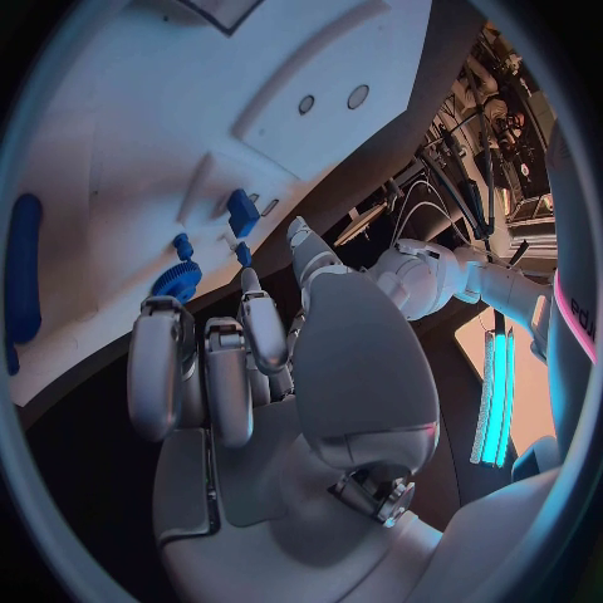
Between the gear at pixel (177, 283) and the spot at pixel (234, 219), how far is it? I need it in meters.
0.090
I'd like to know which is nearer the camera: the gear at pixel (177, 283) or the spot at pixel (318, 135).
spot at pixel (318, 135)
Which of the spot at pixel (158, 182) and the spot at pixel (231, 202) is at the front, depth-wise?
spot at pixel (158, 182)
